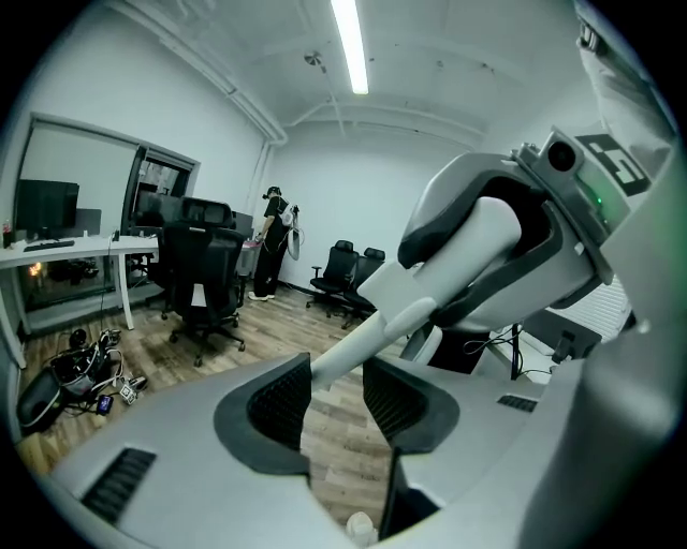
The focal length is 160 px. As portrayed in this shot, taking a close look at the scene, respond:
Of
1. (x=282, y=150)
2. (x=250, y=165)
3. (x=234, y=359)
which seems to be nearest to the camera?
(x=234, y=359)

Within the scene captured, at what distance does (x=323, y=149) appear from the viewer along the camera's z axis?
2.628 m

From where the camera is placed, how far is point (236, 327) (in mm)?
1502

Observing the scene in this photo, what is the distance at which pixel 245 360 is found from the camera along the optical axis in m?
1.128

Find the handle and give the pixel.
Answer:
[360,344]

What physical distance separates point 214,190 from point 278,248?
4.624 ft

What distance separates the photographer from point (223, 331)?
121.2 cm

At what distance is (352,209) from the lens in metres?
2.699

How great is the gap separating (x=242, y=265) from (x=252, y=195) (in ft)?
4.541

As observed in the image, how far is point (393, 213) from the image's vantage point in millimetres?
2568

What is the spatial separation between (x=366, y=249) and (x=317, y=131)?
261.2cm

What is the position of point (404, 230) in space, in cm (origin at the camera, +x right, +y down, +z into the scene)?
(105.6, -76.6, 256.0)

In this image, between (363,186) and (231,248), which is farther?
(363,186)

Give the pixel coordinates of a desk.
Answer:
(64, 252)

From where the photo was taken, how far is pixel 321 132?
2.579 meters

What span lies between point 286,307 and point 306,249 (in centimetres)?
116.6

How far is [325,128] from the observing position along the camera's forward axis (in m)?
2.549

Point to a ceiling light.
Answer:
[349, 44]

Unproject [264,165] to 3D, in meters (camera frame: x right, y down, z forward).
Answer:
(-1.515, -2.190, 2.684)

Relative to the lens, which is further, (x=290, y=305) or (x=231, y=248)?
(x=290, y=305)
